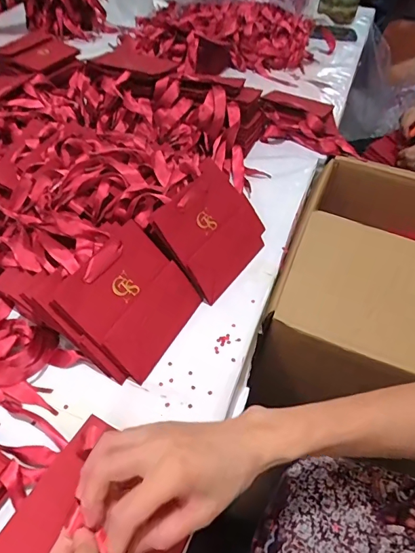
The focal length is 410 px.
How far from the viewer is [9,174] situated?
0.558m

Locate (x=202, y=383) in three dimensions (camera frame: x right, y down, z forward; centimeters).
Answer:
(-0.6, 12.0, 46.0)

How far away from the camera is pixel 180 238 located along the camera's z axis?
50.9 centimetres

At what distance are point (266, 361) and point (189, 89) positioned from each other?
18.67 inches

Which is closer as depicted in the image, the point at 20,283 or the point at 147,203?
the point at 20,283

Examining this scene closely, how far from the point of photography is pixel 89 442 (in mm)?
370

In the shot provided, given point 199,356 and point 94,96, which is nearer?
point 199,356

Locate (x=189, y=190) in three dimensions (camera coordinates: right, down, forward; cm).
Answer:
(-2.3, -11.0, 52.1)

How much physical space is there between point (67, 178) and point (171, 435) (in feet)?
1.266

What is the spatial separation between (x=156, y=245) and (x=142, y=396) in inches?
7.13

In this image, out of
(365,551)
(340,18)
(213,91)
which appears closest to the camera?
(365,551)

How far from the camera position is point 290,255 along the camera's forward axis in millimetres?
631

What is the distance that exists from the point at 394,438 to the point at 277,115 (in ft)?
2.048

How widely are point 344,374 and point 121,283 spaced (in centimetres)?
30.0

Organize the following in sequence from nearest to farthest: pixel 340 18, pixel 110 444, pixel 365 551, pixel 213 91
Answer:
pixel 110 444 → pixel 365 551 → pixel 213 91 → pixel 340 18

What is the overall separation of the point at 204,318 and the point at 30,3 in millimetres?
976

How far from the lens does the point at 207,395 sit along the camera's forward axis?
1.476 ft

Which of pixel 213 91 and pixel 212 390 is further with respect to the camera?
pixel 213 91

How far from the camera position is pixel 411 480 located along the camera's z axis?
507mm

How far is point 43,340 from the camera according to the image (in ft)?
1.487

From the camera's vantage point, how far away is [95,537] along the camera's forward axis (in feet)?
0.991

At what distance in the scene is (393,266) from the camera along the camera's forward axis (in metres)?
0.601

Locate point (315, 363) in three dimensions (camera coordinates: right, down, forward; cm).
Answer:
(14.0, 11.2, 52.6)
